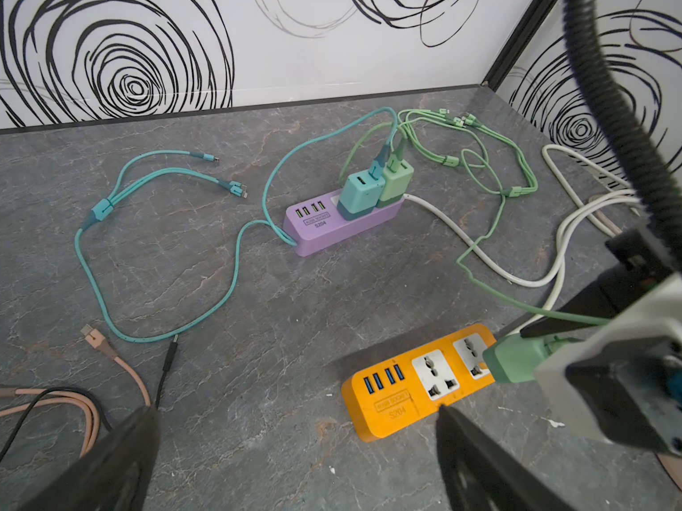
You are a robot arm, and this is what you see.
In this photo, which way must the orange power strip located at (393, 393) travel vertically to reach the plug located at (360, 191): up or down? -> up
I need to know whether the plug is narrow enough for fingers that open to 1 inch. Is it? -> no
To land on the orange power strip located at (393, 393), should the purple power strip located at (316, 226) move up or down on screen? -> down
